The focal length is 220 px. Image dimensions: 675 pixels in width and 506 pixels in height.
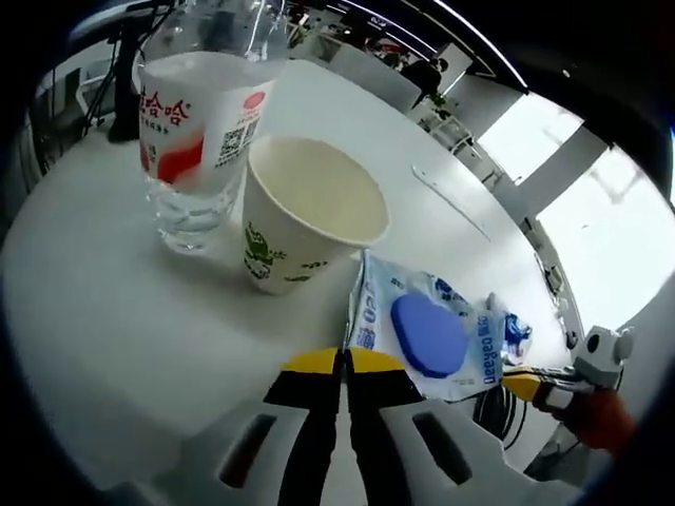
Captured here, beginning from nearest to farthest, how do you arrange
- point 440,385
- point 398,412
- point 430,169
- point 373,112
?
1. point 398,412
2. point 440,385
3. point 430,169
4. point 373,112

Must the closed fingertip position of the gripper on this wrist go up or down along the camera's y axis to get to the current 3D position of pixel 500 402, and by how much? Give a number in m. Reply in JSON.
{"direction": "down", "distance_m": 0.138}

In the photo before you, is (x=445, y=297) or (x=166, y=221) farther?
(x=445, y=297)

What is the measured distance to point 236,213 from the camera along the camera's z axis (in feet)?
0.511

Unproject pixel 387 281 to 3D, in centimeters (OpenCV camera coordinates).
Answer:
(3.8, 2.6, 19.0)

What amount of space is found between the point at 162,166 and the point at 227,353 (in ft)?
0.333

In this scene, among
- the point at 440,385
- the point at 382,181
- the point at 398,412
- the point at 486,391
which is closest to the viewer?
the point at 398,412

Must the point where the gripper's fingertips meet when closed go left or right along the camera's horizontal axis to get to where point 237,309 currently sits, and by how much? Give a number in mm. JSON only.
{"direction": "left", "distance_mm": 62}

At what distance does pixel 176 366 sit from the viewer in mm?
84

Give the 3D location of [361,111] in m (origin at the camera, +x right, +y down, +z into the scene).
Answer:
(0.042, -0.350, 0.477)

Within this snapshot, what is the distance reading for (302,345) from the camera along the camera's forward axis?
0.132 m

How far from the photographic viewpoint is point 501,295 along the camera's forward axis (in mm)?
349

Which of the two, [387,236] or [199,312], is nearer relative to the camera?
[199,312]

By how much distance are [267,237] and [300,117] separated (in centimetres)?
28.9

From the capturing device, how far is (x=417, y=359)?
154mm

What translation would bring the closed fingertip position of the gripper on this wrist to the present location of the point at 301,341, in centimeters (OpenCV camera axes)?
(-2.5, 0.7, 0.9)

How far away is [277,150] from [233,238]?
2.98 inches

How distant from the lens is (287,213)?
0.075m

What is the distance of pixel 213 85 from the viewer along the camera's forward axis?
4.6 centimetres

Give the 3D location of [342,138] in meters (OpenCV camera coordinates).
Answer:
(-0.003, -0.179, 0.323)

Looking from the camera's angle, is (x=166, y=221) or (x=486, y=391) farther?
(x=486, y=391)

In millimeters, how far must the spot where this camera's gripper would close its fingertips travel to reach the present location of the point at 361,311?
35

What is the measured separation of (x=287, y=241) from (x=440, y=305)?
17.7 centimetres

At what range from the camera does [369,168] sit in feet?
1.021

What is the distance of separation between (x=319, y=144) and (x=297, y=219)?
0.198 ft

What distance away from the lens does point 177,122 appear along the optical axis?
50 mm

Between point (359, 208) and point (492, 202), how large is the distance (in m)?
0.971
